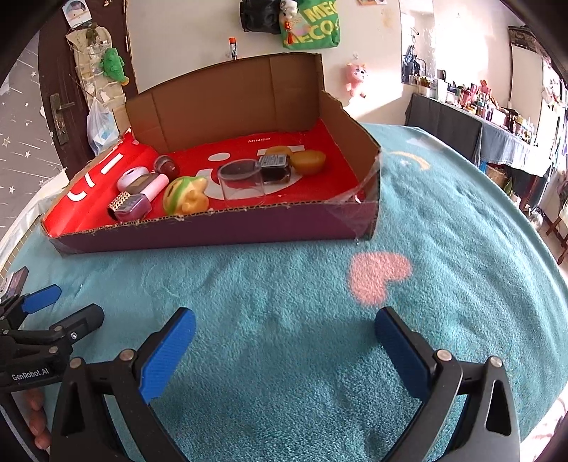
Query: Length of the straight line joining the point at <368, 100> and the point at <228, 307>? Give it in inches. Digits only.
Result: 58
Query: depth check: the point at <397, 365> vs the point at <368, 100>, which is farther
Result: point at <368, 100>
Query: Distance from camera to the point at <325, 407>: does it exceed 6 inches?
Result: nope
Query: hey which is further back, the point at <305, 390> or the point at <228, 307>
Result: point at <228, 307>
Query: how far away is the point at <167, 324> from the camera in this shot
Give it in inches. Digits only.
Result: 3
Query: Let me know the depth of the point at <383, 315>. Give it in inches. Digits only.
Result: 4
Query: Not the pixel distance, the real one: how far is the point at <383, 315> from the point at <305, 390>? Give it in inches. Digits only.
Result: 2
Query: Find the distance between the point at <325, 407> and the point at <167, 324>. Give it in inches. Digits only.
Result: 3
